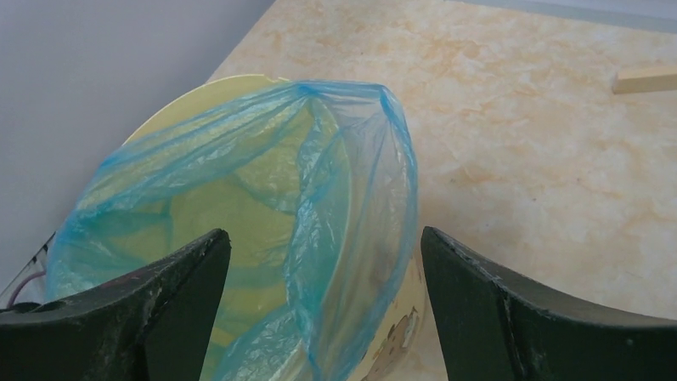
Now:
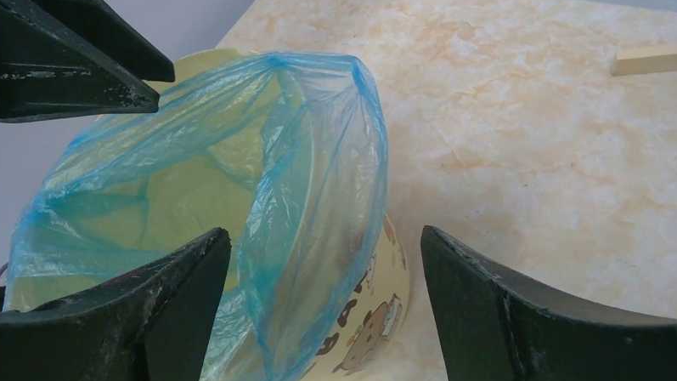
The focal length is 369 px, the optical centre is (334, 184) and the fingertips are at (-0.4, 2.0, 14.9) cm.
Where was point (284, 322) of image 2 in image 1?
[329, 340]
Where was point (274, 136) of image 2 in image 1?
[312, 162]
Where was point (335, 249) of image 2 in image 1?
[371, 269]
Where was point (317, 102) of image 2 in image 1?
[349, 129]
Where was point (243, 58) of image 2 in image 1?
[273, 85]
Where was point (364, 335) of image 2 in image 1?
[388, 348]
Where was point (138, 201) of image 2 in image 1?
[161, 219]
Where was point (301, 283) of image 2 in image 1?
[344, 303]
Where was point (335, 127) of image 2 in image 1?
[368, 153]
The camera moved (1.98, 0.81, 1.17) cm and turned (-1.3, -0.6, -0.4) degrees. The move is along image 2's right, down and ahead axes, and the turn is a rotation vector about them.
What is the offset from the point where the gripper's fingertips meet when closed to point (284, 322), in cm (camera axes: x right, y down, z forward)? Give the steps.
In image 1: (329, 340)
Lens distortion: small
Corrected for the turn = (329, 340) rotated by (1.3, 0.6, 0.4) degrees = (332, 330)
Disparity in x = 332 - 284 = 48 px
Pixels from centre = 332 - 334 = -2 px
Depth = (focal length * move right - pixels from centre * move ahead) / disparity = (369 * 1.98 - (-2) * 1.17) / 48 = (730.62 - (-2.34)) / 48 = 732.96 / 48 = 15.3 cm
Right of the camera = (x - centre x) * depth / focal length = (284 - 334) * 15.3 / 369 = -2.1 cm
Down from the camera = (y - centre y) * depth / focal length = (322 - 184) * 15.3 / 369 = 5.7 cm
Offset = (right, down, depth) - fingertips = (-2.1, 5.7, 15.3) - (-0.4, 2.0, 14.9) = (-1.7, 3.7, 0.4) cm
Would the fingertips close on that exact spot? no
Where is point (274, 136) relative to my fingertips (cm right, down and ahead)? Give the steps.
In image 1: (312, 162)
Lens distortion: small
Corrected for the turn = (312, 162) rotated by (1.3, 0.6, 0.4) degrees = (316, 153)
Disparity in x = 316 - 274 = 42 px
Pixels from centre = 316 - 334 = -18 px
Depth = (focal length * move right - pixels from centre * move ahead) / disparity = (369 * 1.98 - (-18) * 1.17) / 42 = (730.62 - (-21.06)) / 42 = 751.68 / 42 = 17.9 cm
Right of the camera = (x - centre x) * depth / focal length = (274 - 334) * 17.9 / 369 = -2.9 cm
Down from the camera = (y - centre y) * depth / focal length = (136 - 184) * 17.9 / 369 = -2.3 cm
Offset = (right, down, depth) - fingertips = (-2.9, -2.3, 17.9) - (-0.4, 2.0, 14.9) = (-2.5, -4.3, 3.0) cm
Would the fingertips close on that exact spot? no
